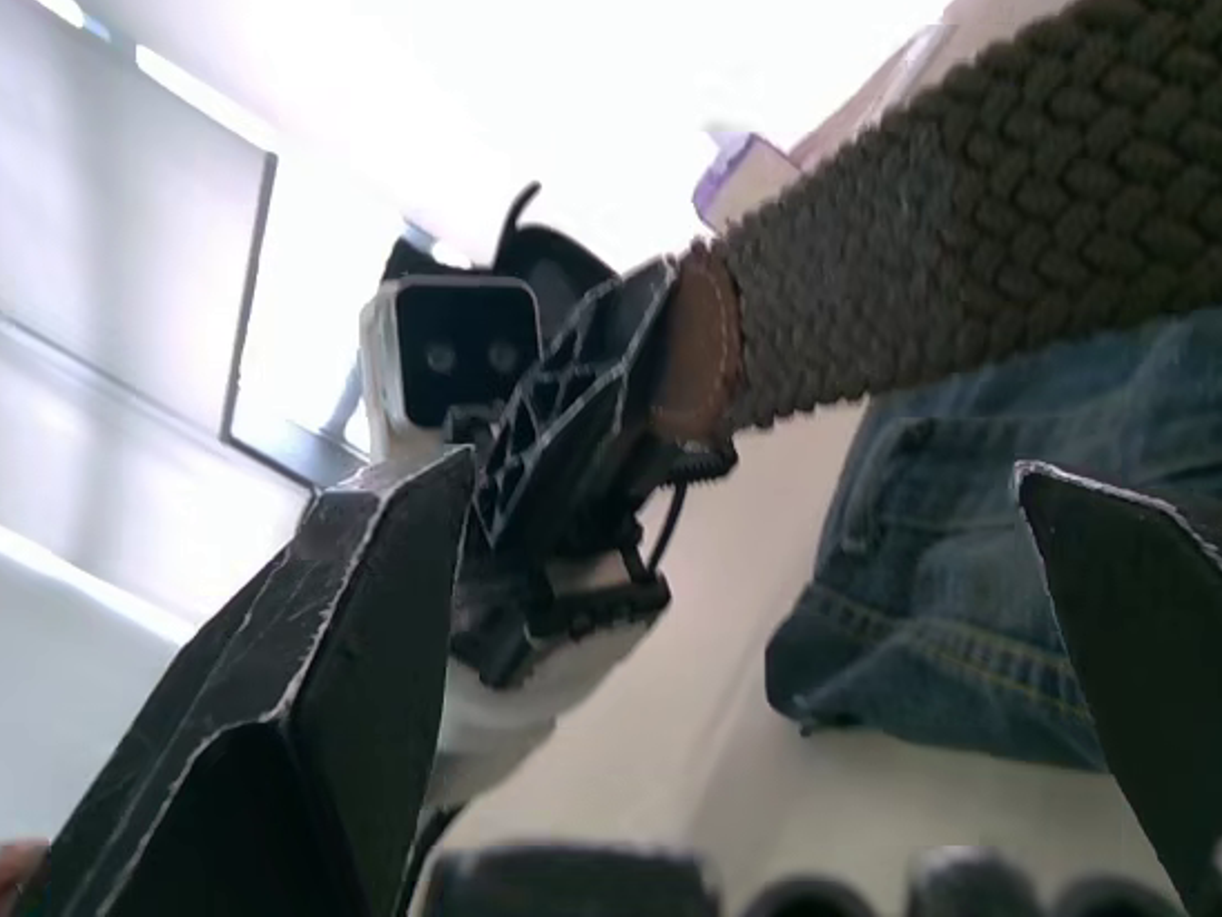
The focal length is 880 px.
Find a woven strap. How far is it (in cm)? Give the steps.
Pixel: (1180, 146)
Endpoints: (1030, 27), (1110, 326)
Apparent size = √((1110 - 1030)² + (326 - 27)²) = 310 px
Physical size ≈ 2.9 cm
Distance from the camera = focal length · physical size / apparent size = 880 · 2.9 / 310 = 8.2 cm
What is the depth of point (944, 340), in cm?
9.6
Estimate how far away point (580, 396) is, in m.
0.17
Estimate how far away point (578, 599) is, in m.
0.20
